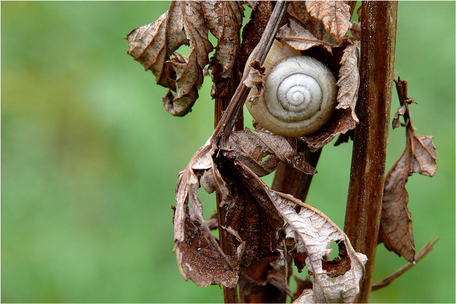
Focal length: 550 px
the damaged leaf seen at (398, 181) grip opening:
0.01 meters
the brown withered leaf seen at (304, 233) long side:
0.03 meters
